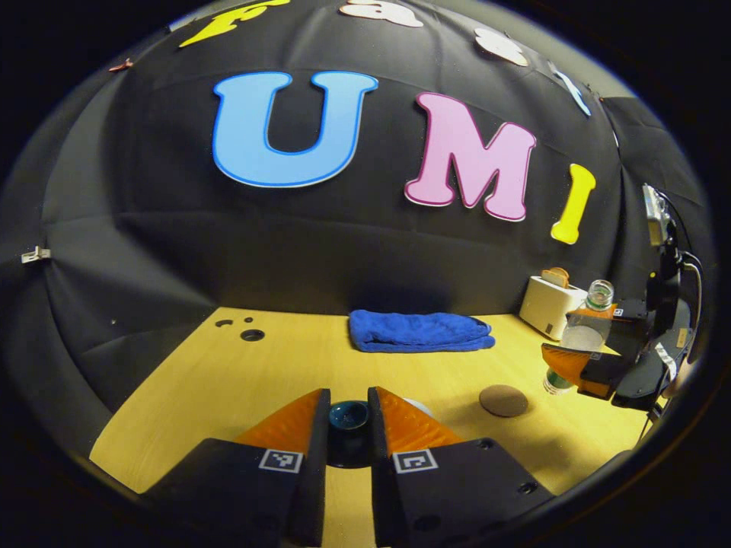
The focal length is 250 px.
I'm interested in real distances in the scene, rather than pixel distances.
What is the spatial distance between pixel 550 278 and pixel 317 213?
69.0 centimetres

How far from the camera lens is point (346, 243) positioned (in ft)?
1.666

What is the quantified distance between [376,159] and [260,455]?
1.652ft

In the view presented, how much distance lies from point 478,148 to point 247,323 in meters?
0.707

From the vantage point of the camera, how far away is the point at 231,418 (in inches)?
9.27

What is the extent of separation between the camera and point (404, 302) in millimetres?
603

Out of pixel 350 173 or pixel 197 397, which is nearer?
pixel 197 397

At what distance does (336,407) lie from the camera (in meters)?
0.114

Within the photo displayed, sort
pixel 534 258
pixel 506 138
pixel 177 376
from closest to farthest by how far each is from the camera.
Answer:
1. pixel 177 376
2. pixel 506 138
3. pixel 534 258

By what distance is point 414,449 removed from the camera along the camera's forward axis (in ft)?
0.230

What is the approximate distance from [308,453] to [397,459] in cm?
3.4

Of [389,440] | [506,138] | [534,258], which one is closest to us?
[389,440]

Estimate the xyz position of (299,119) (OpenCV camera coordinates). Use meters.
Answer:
(-0.117, -0.341, 0.371)

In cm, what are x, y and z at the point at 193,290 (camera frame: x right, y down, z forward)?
(-43.0, 4.4, 49.9)

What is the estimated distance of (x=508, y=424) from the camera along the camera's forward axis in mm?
257

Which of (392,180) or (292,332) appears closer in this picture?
(392,180)

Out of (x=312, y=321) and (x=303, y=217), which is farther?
(x=312, y=321)

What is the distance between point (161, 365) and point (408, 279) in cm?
56.7

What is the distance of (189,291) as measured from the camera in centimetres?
49.7

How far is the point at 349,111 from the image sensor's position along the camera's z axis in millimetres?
378

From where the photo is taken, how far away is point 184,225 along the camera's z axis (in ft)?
1.366

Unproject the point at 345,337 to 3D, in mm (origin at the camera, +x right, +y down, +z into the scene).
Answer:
(-43, 159, 518)

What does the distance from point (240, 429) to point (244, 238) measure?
1.347 ft
